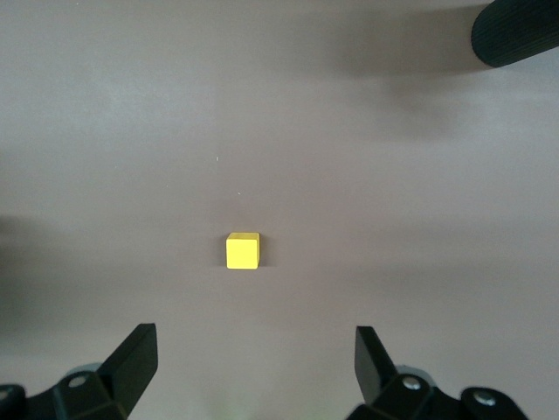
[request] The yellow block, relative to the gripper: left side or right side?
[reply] Should be left.
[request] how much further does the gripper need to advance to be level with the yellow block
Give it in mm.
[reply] About 376 mm.
